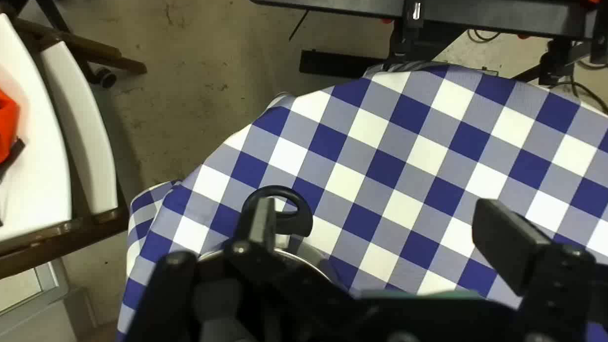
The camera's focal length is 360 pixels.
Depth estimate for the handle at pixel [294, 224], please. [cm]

That's 41 centimetres.

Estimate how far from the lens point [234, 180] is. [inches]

I'd say 20 inches.

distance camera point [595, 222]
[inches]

Estimated at 19 inches.

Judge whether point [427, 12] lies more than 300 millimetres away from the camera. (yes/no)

yes

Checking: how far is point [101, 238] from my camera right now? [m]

Roughly 0.86 metres from the viewpoint.

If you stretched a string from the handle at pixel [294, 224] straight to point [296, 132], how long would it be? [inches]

Estimated: 6 inches.

